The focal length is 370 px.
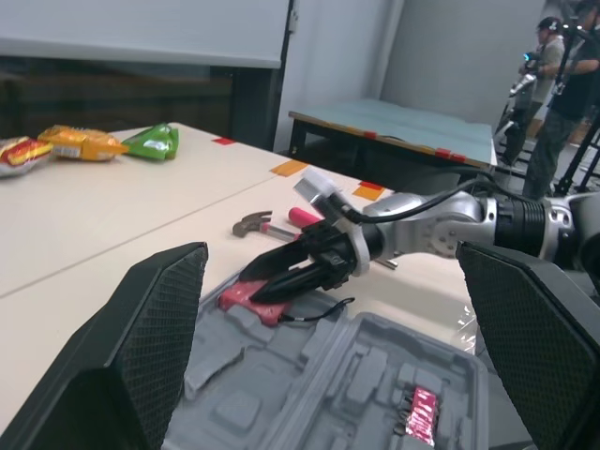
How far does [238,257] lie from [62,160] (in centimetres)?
39.9

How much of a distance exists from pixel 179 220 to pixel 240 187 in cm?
16.0

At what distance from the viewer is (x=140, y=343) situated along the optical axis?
63 millimetres

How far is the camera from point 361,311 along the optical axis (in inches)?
14.88

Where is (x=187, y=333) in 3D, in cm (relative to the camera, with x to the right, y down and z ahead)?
(-2.6, 2.5, 8.5)

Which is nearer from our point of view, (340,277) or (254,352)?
(254,352)

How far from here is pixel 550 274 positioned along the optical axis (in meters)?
0.073

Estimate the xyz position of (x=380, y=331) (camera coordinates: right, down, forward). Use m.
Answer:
(0.071, 0.097, 0.336)

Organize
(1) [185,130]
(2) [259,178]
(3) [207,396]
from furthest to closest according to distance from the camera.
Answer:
(1) [185,130] > (2) [259,178] > (3) [207,396]

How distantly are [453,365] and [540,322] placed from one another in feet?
0.920

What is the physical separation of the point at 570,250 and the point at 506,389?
1.008 feet

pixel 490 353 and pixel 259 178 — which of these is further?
pixel 259 178

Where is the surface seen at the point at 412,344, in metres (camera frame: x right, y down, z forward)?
(0.099, 0.107, 0.327)

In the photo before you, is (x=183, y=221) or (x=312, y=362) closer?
(x=312, y=362)

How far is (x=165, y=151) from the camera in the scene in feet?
2.197

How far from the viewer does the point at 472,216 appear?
0.338 meters

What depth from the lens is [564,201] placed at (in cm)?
33.8

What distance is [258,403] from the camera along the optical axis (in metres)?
0.254

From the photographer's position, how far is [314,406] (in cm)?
24.9

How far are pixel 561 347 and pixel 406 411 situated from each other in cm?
23.4

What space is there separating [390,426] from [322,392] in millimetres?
52

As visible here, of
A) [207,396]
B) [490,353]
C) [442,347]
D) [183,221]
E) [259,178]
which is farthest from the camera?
[259,178]

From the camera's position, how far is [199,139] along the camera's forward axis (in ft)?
2.829
